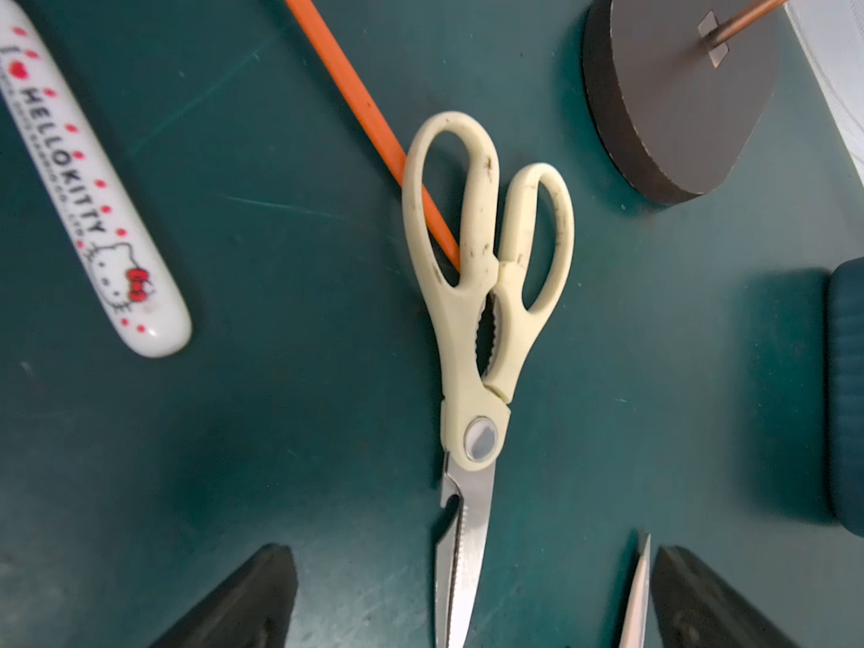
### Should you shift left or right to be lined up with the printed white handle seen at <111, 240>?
left

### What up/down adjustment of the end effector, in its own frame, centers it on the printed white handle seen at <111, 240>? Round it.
up 7 cm

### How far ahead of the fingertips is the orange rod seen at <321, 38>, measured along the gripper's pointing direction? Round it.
approx. 9 cm

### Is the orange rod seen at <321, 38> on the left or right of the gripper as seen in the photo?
left

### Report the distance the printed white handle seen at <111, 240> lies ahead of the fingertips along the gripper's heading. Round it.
approx. 3 cm

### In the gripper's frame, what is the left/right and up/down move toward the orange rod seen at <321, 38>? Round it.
left 5 cm / up 11 cm

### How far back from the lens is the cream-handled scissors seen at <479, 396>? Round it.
approx. 14 cm

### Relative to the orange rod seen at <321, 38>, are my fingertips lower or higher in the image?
lower

